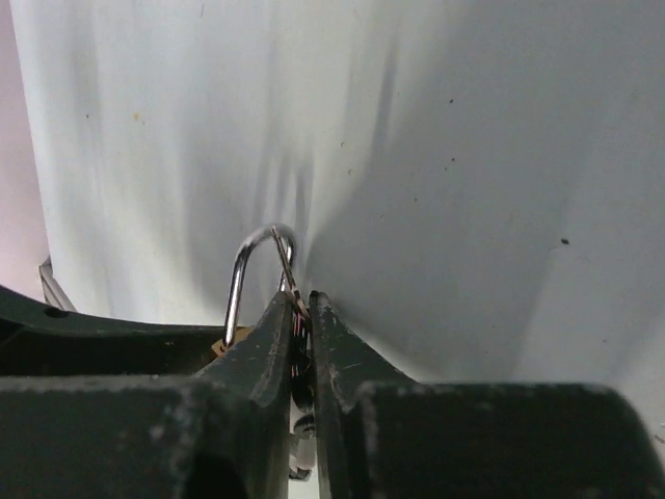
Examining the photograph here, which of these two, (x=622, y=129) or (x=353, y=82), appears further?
(x=353, y=82)

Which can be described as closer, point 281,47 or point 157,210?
point 281,47

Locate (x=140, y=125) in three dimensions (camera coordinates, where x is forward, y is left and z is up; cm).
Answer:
(22.9, 10.1, 6.6)

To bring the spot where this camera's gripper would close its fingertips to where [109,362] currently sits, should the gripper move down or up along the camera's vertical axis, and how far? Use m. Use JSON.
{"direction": "down", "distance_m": 0.024}

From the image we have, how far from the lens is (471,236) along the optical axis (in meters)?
0.106

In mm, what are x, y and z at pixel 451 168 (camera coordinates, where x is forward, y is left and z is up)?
(106, -28, 19)

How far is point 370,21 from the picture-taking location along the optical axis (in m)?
0.114

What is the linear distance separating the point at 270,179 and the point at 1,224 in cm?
49.0

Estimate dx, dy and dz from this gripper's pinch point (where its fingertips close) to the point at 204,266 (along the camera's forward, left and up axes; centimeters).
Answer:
(5.8, 5.1, 1.0)

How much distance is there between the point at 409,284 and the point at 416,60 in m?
0.056

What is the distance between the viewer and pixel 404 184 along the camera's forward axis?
0.117m

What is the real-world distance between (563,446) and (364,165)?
0.100 meters

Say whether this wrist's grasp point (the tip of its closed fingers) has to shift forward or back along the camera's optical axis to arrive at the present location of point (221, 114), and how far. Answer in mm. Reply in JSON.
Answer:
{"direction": "forward", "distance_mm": 23}

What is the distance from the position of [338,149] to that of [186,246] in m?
0.118

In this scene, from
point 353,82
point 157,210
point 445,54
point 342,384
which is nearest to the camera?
point 342,384

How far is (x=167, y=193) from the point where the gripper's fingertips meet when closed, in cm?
11.2

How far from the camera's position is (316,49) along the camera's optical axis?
129 millimetres

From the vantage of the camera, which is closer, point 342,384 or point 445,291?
point 342,384

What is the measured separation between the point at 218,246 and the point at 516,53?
13.9 centimetres

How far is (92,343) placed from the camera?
158mm

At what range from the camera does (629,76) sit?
0.079 m

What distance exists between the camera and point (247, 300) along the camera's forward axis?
18.5 centimetres

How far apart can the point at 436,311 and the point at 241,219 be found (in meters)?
0.090

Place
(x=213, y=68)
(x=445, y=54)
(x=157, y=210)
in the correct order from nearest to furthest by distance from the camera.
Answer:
(x=445, y=54) < (x=213, y=68) < (x=157, y=210)

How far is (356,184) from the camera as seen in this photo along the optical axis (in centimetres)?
12.8

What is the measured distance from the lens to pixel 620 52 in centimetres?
7.9

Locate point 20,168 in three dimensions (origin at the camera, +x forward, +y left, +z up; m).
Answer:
(0.484, 0.356, 0.092)
